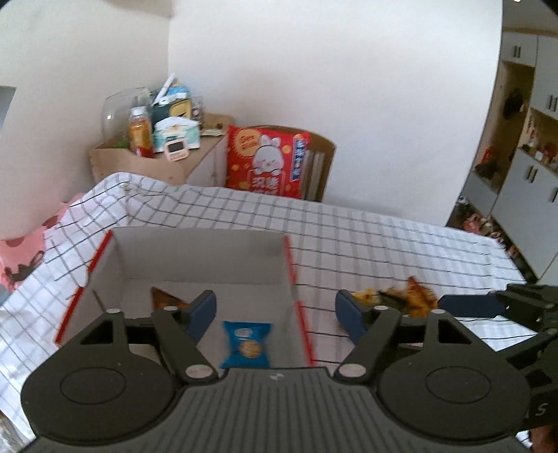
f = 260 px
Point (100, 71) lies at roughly 22 inches from the camera.
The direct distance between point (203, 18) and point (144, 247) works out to 43 inches.
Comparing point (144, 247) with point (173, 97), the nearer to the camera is point (144, 247).
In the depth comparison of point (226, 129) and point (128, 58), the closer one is point (128, 58).
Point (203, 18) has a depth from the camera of 33 inches.
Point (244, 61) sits 38 inches from the camera.
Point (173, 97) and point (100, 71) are 14 inches apart.
